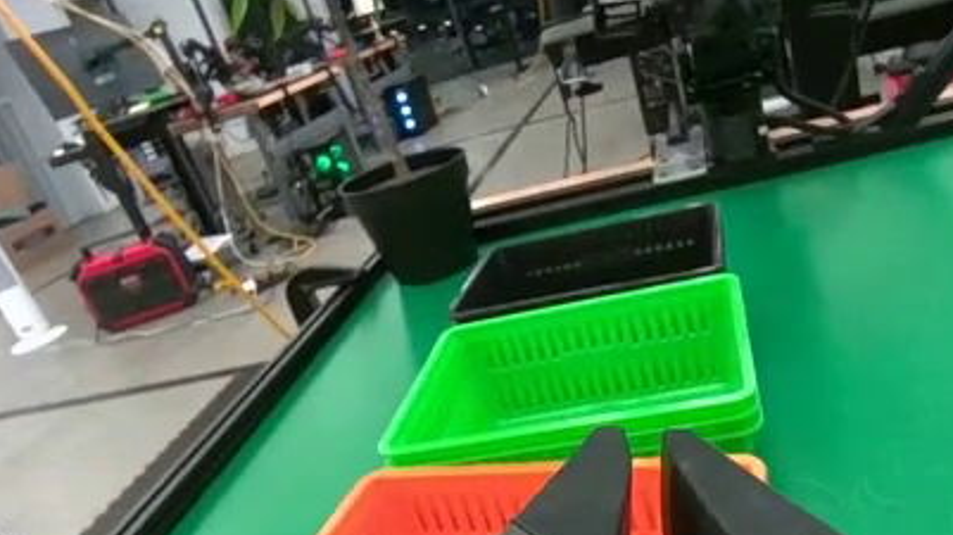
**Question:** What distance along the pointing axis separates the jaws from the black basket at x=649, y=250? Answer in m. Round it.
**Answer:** 0.39 m

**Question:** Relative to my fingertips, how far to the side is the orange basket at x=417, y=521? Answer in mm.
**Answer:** Left: 68 mm

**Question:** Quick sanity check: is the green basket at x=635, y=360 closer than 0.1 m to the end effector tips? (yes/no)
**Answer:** No

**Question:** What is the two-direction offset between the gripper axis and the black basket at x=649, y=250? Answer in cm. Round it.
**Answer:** Right: 4 cm and down: 6 cm

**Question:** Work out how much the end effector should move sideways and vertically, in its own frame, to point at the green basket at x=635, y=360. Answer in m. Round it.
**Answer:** Right: 0.02 m and down: 0.09 m

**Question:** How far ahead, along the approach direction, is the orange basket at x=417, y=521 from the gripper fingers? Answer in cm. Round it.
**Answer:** 15 cm

